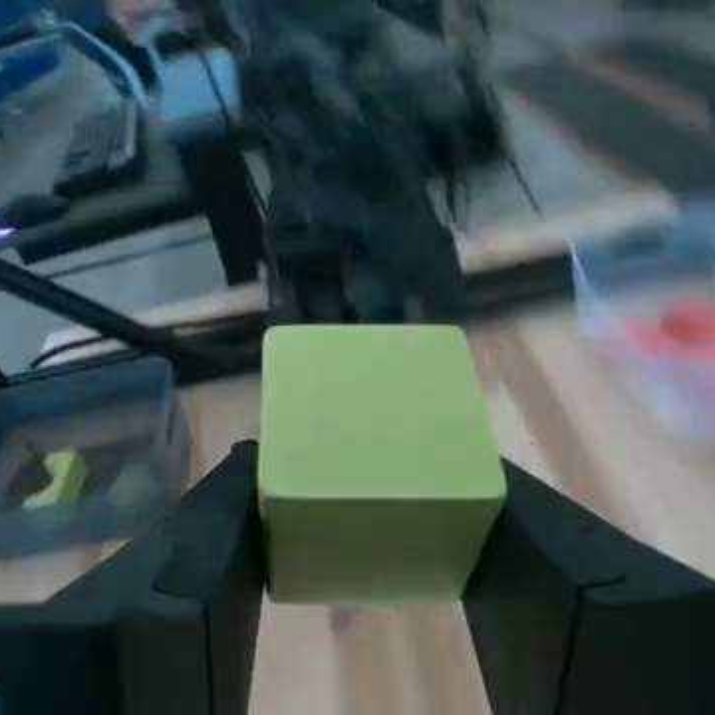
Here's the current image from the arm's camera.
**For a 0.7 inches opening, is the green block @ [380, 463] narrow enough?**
No.

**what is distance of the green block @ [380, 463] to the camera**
The z-distance from the camera to the green block @ [380, 463] is 3.2 inches.

